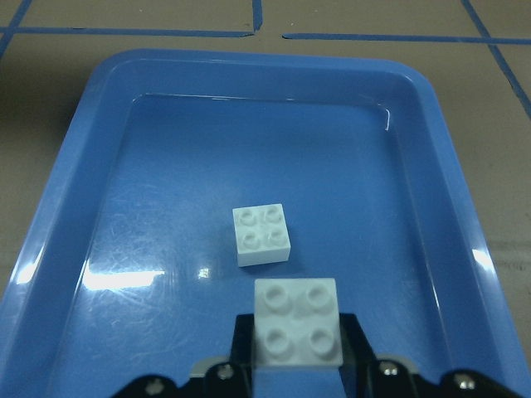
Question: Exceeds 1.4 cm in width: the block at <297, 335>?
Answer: yes

